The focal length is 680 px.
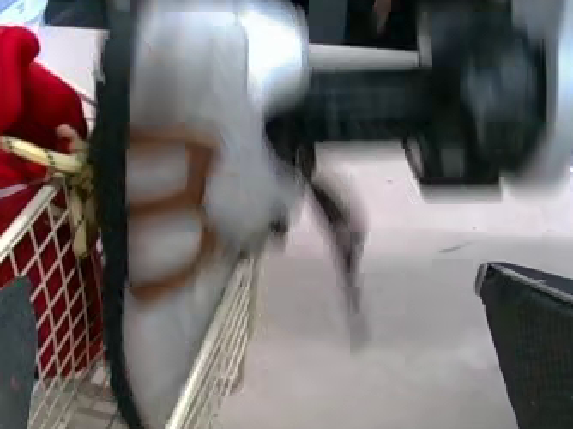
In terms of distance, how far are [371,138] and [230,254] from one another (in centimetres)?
5.5

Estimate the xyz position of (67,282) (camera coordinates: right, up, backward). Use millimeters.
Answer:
(-83, -25, -246)

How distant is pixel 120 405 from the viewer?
0.20m

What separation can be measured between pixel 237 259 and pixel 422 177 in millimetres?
63

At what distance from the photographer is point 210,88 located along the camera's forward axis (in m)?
0.17

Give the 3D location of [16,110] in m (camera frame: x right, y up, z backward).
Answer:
(-0.082, 0.032, -0.198)

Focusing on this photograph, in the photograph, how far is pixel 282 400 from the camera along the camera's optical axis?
1.047ft

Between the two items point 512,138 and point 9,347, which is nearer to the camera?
point 9,347

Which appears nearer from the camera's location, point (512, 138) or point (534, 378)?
point (534, 378)

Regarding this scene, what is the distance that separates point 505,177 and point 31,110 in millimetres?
149

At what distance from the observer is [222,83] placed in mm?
170

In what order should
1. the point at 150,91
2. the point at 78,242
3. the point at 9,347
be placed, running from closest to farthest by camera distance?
the point at 9,347 < the point at 150,91 < the point at 78,242

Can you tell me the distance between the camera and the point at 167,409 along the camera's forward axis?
0.20 metres

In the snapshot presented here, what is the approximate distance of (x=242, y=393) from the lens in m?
0.32

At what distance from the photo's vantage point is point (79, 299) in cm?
25.9

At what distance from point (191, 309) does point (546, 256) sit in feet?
0.96

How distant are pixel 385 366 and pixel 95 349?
0.472 feet

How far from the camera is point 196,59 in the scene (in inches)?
6.57

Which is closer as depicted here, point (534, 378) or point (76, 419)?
point (534, 378)

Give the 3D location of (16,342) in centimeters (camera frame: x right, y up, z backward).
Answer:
(-3.7, -1.7, -8.8)

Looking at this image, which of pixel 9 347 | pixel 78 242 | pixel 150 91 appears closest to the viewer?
pixel 9 347

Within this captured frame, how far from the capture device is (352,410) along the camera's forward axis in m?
0.32

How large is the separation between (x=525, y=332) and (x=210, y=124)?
0.10m
